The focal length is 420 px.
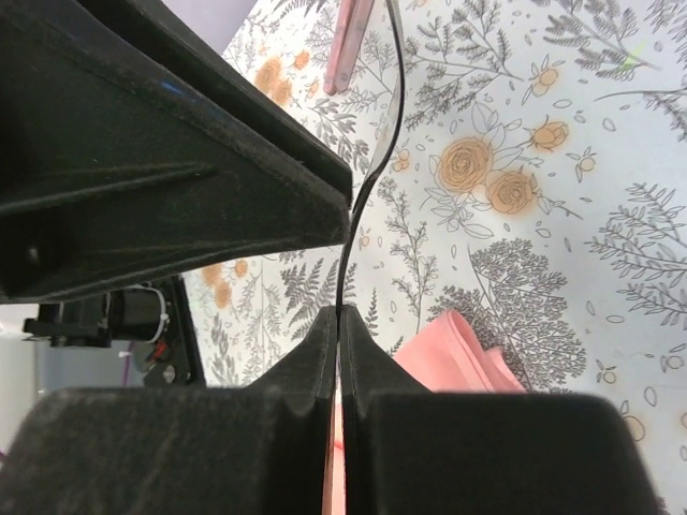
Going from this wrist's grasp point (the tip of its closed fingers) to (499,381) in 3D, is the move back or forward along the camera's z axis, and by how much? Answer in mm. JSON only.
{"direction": "forward", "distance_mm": 82}

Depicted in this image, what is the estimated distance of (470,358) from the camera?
0.773 ft

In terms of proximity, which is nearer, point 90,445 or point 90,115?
point 90,445

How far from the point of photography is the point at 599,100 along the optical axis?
0.775 feet

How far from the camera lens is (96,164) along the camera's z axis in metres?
0.089

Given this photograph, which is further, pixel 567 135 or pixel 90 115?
pixel 567 135

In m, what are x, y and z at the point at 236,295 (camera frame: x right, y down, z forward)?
(-0.110, 0.034, 0.432)

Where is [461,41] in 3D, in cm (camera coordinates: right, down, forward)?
(8.5, -16.1, 30.4)

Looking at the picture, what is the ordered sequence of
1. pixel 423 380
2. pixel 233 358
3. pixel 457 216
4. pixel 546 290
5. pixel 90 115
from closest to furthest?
1. pixel 90 115
2. pixel 546 290
3. pixel 423 380
4. pixel 457 216
5. pixel 233 358

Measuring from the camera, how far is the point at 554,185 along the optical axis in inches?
9.64

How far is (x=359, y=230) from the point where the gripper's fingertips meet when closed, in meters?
0.194

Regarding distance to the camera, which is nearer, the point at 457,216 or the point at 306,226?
the point at 306,226

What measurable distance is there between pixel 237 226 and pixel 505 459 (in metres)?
0.082

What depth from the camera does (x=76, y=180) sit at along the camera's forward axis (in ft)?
0.288

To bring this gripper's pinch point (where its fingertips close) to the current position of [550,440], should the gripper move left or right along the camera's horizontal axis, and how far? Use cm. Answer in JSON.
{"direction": "right", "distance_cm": 1.7}

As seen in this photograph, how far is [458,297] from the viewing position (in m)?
0.272

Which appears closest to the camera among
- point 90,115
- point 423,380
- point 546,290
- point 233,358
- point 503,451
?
point 503,451

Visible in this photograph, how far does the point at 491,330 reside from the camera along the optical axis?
25.5 centimetres

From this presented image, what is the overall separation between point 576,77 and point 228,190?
0.242 m

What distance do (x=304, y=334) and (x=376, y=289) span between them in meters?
0.082

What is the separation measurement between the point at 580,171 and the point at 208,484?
261 mm

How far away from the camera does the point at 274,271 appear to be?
15.68 inches

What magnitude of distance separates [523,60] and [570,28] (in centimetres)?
3.0

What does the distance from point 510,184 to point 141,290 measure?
418 millimetres

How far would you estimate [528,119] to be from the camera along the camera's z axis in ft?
0.859

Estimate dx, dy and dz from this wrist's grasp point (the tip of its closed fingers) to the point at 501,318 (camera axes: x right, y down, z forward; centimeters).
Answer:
(9.6, 1.4, 10.3)

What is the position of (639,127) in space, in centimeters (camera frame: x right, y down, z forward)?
(15.7, -7.2, 22.1)
